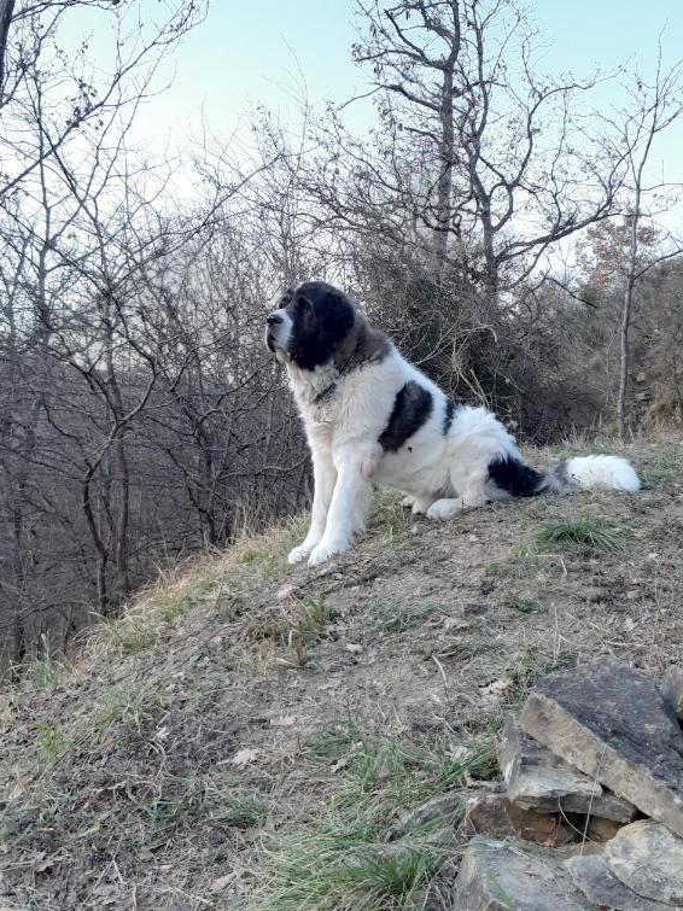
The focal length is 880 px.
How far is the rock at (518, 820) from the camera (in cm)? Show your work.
Opposite edges: (465, 814), (574, 832)
Real size ≈ 32.7 cm
Size in pixels = √((574 - 465)² + (832 - 814)²) = 110 px
Depth = focal length · real size / size in pixels = 880 · 32.7 / 110 = 261.6 cm
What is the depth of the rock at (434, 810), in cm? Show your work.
Opposite edges: (391, 837), (467, 791)
Real size ≈ 28.5 cm
Size in pixels = √((467 - 391)² + (837 - 791)²) = 89 px
Depth = focal length · real size / size in pixels = 880 · 28.5 / 89 = 281.8 cm
